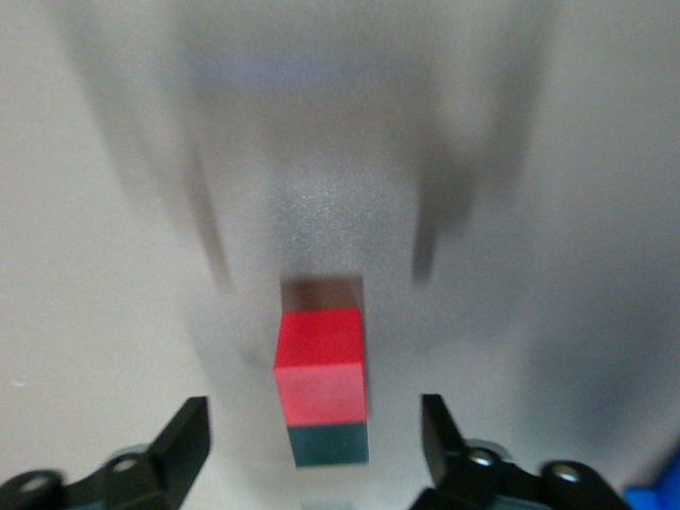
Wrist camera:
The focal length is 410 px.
**what's the real distance the spot at pixel column 99, row 298 to the spot at pixel column 197, row 226
Report lengths in centimeters.**
6.4

**Is the gap between the camera and the spot at pixel column 610, row 197 smaller than 40 centimetres?**
Yes.

**Could you work out the distance between the spot at pixel column 52, row 205 and the spot at pixel column 610, row 197 in centimeters?**
22.1

**quick check: the spot at pixel column 514, row 260 or the spot at pixel column 615, row 487 closer to cam?**
spot at pixel column 514, row 260

**the depth at the spot at pixel column 52, row 205 in centimeters?**
16.1

**What distance is the spot at pixel column 197, row 226 from the camera at in centimeters?**
16.7

